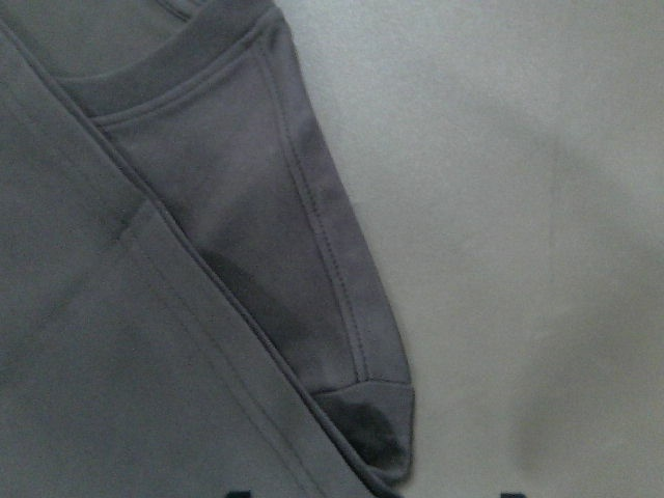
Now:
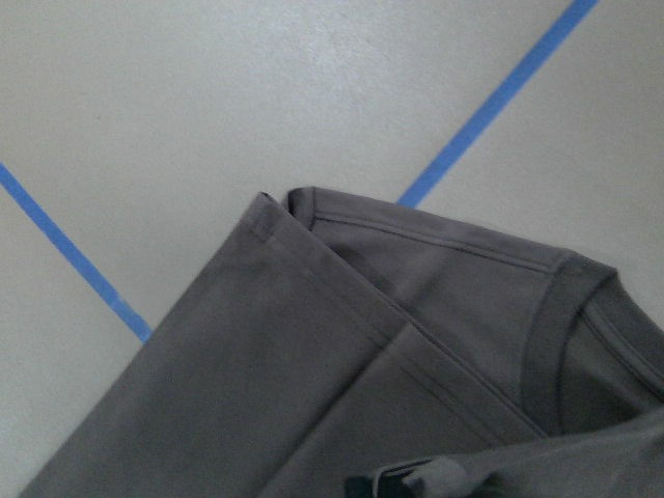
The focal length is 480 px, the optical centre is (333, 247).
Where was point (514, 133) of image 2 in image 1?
out of view
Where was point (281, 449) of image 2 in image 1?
out of view
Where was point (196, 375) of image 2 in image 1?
out of view
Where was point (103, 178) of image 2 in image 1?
out of view
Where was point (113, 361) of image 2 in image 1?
out of view
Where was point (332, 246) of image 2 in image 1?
out of view
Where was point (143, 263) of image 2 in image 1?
out of view
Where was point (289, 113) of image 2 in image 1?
out of view
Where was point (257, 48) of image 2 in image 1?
out of view
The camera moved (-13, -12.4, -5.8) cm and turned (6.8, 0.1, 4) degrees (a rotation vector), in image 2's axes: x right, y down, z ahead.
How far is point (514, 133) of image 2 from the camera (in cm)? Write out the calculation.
Match in image 1: out of view, so can't triangulate
Estimated depth ~ 25.3 cm
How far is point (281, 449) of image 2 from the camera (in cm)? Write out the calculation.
Match in image 1: out of view, so can't triangulate
Estimated depth ~ 26.3 cm
